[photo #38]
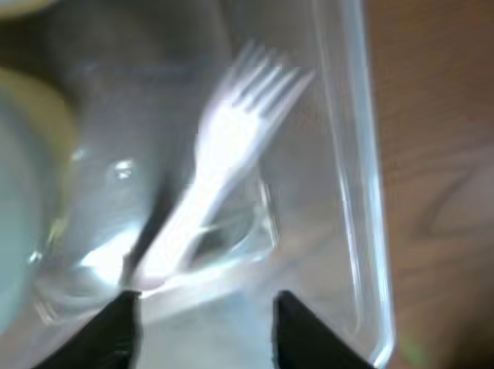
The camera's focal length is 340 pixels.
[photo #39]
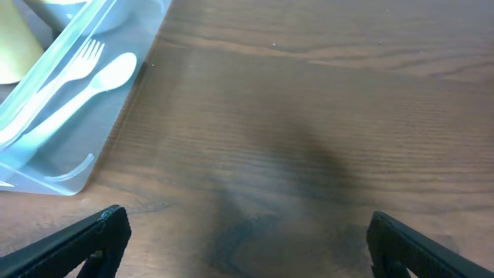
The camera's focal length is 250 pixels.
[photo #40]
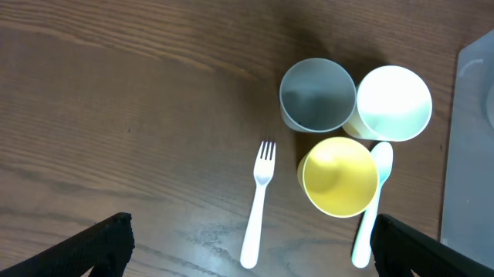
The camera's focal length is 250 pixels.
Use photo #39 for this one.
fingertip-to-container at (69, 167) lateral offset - 145mm left
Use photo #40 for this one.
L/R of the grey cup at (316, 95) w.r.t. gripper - right
